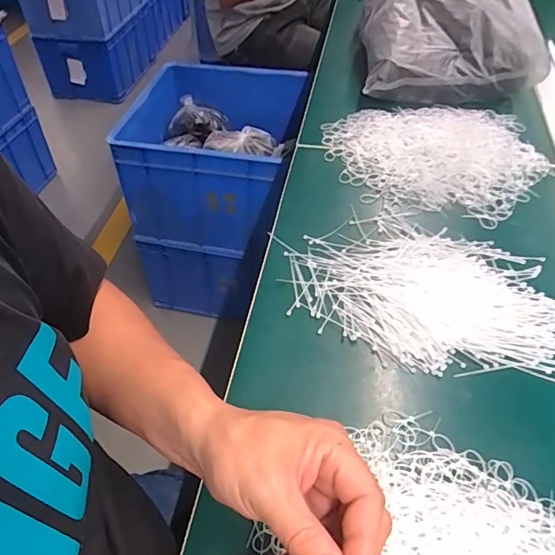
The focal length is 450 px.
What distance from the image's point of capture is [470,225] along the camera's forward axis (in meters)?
0.584

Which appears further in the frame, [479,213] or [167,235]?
[167,235]

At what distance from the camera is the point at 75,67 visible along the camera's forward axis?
229.6cm

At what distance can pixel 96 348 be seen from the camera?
1.123 ft

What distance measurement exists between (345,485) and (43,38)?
2.668 metres

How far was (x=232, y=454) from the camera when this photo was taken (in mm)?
250

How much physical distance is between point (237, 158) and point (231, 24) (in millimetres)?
584

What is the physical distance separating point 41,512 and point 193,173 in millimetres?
930

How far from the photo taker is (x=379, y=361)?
439 mm

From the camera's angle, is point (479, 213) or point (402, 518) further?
point (479, 213)

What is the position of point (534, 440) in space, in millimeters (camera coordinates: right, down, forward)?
(210, 136, 388)

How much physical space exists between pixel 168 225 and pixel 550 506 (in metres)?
1.023

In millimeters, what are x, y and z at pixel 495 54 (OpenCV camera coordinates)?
(319, -328, 765)

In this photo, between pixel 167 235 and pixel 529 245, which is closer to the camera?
pixel 529 245

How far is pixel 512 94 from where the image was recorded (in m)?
0.792

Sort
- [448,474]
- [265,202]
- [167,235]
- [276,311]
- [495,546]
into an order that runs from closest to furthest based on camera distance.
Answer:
[495,546], [448,474], [276,311], [265,202], [167,235]

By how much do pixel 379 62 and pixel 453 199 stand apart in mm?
290

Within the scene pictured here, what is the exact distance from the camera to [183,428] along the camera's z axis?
10.94 inches

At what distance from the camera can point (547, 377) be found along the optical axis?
0.435 m

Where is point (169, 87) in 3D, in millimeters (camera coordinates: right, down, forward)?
(-308, -525, 1310)

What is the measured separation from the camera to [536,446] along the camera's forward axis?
38.3cm

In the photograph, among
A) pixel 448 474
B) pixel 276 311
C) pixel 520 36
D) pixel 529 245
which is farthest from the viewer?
pixel 520 36

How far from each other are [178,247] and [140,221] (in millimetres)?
122
